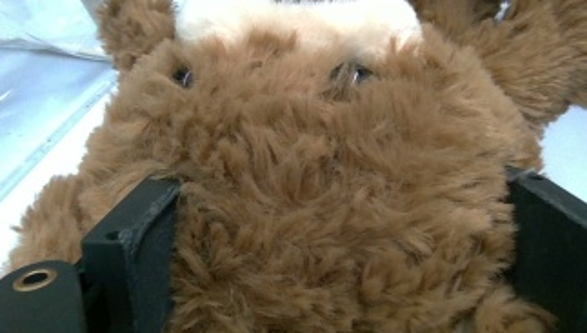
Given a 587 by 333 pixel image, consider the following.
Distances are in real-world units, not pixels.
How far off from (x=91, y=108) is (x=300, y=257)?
0.230m

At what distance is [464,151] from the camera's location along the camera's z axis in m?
0.083

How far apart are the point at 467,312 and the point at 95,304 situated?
6.8cm

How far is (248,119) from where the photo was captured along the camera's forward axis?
3.34 inches

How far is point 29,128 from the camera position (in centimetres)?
24.8

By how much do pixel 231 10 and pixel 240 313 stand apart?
0.078 meters

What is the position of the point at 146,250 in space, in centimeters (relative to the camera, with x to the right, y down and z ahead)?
(-2.6, 1.5, 7.0)

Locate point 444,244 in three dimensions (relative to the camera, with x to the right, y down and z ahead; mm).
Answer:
(30, 15, 77)

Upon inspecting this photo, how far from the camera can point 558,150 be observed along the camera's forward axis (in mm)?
212

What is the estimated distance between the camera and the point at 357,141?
82 millimetres

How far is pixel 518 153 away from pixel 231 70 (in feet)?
0.226

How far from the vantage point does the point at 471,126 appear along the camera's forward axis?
3.36 inches

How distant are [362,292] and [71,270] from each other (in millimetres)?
51

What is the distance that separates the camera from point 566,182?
0.198 metres

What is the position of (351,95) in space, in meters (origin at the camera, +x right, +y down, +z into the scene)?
(0.013, -0.016, 0.087)

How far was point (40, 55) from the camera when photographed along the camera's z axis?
0.301m

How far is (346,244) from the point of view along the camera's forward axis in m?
0.077
